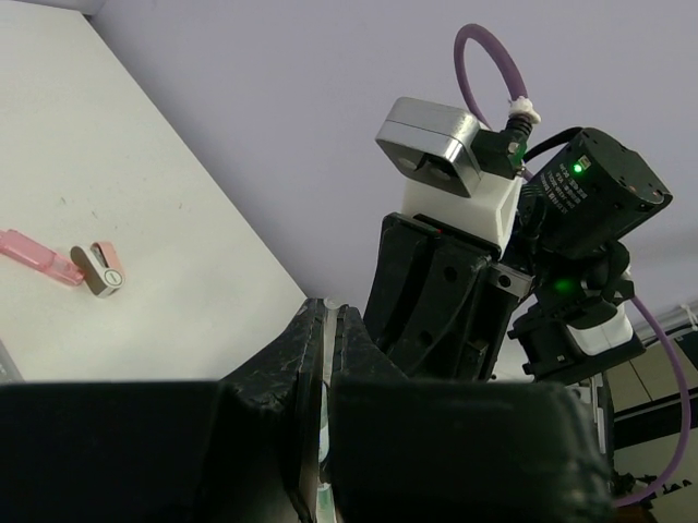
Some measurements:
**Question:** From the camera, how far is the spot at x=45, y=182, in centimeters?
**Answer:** The distance from the camera to the spot at x=45, y=182 is 50.2 cm.

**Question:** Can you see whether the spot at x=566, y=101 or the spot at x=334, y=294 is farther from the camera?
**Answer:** For the spot at x=566, y=101 versus the spot at x=334, y=294, the deeper object is the spot at x=334, y=294.

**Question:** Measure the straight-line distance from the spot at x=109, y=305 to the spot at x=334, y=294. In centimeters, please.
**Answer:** Straight-line distance, the spot at x=109, y=305 to the spot at x=334, y=294: 44.4 cm.

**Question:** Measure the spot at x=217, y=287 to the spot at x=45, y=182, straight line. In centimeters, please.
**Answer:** The vector from the spot at x=217, y=287 to the spot at x=45, y=182 has a length of 25.5 cm.

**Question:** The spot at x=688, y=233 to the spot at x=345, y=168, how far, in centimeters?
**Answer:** The spot at x=345, y=168 lies at a distance from the spot at x=688, y=233 of about 55.7 cm.

